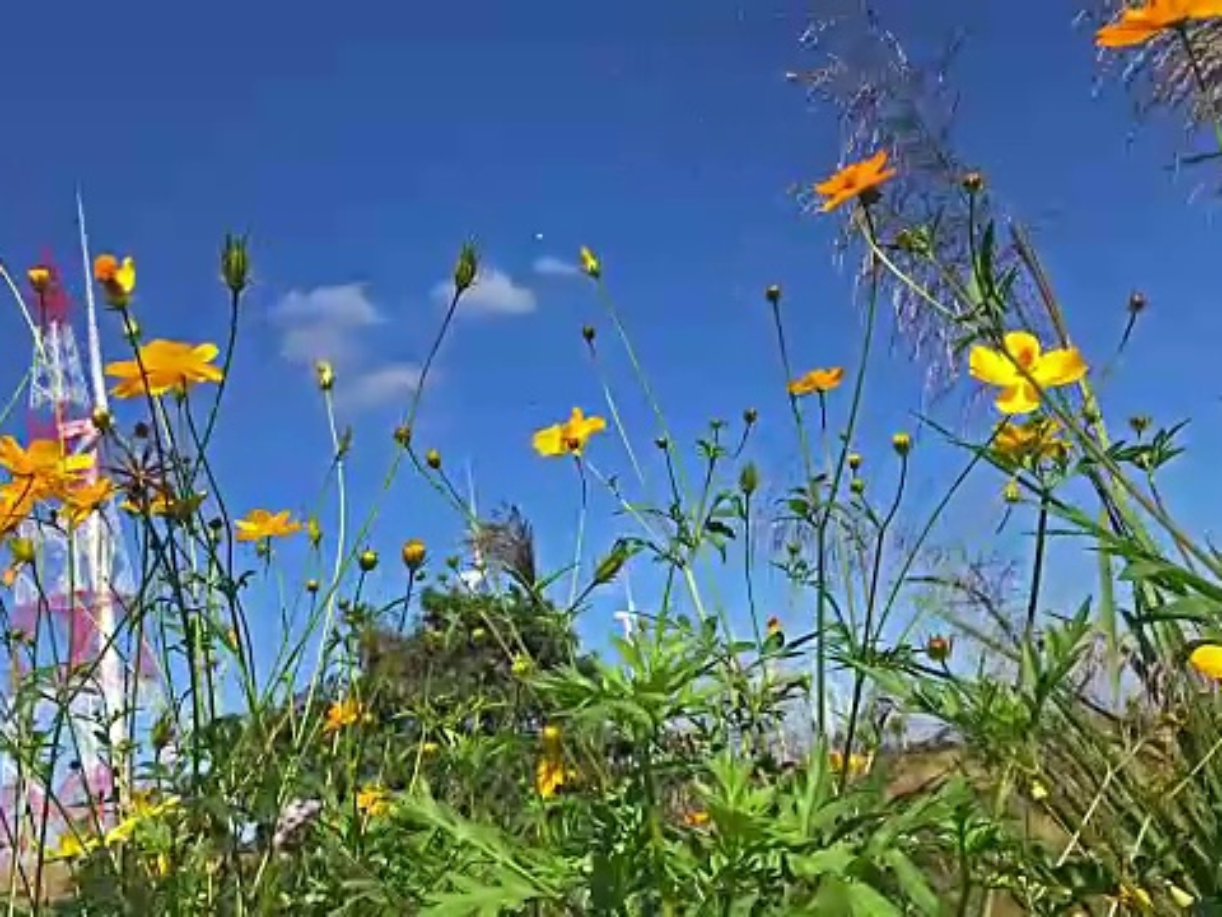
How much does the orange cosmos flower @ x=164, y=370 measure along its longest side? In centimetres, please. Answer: Approx. 5.1 cm.
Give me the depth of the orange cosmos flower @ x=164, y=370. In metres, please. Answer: Approx. 1.164 m.
